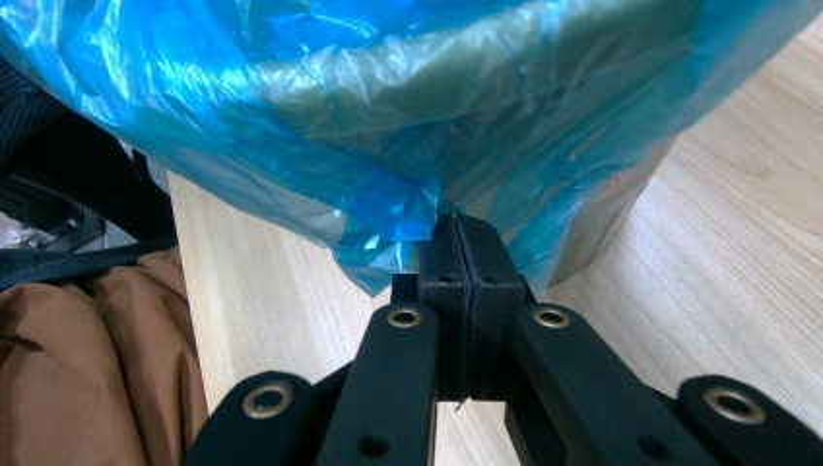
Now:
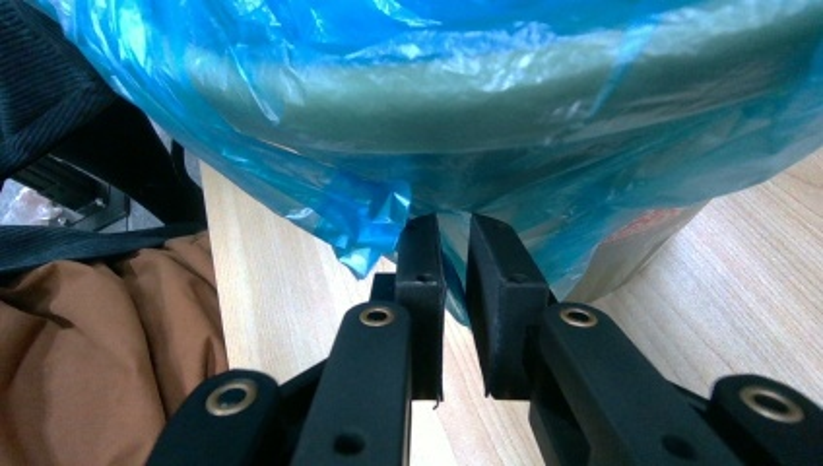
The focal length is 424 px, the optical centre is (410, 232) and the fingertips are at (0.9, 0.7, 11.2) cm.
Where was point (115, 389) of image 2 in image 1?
[86, 409]
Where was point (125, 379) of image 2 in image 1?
[96, 399]
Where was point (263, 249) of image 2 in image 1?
[233, 260]
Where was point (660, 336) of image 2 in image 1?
[617, 324]
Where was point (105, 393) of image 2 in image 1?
[77, 414]
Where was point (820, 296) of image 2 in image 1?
[758, 276]
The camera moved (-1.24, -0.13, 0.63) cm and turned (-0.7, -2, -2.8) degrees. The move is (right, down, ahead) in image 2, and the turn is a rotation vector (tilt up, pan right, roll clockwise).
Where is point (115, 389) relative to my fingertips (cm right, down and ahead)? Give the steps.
Match in image 1: (86, 409)
Lens distortion: small
Without the rotation = (86, 409) rotated by (0.7, 2, 2.8) degrees = (102, 383)
Disparity in x = 102 − 115 = -13 px
Pixels from centre = 102 − 410 = -308 px
Depth = (focal length × move right − pixels from centre × move ahead) / disparity = (424 × (-1.24) − (-308) × 0.63) / (-13) = (-525.76 − (-194.04)) / (-13) = -331.72 / (-13) = 25.5 cm
Right of the camera ≈ -18.0 cm
Down from the camera ≈ 9.6 cm
Offset = (right, down, depth) − fingertips = (-18.0, 9.6, 25.5) − (0.9, 0.7, 11.2) = (-18.9, 8.9, 14.3) cm
Would the fingertips close on that exact spot? no
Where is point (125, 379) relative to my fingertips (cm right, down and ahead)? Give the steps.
Match in image 1: (96, 399)
Lens distortion: small
Without the rotation = (96, 399) rotated by (0.7, 2, 2.8) degrees = (112, 374)
Disparity in x = 112 − 125 = -13 px
Pixels from centre = 112 − 410 = -298 px
Depth = (focal length × move right − pixels from centre × move ahead) / disparity = (424 × (-1.24) − (-298) × 0.63) / (-13) = (-525.76 − (-187.74)) / (-13) = -338.02 / (-13) = 26.0 cm
Right of the camera ≈ -17.7 cm
Down from the camera ≈ 9.1 cm
Offset = (right, down, depth) − fingertips = (-17.7, 9.1, 26.0) − (0.9, 0.7, 11.2) = (-18.6, 8.4, 14.8) cm
Would the fingertips close on that exact spot? no
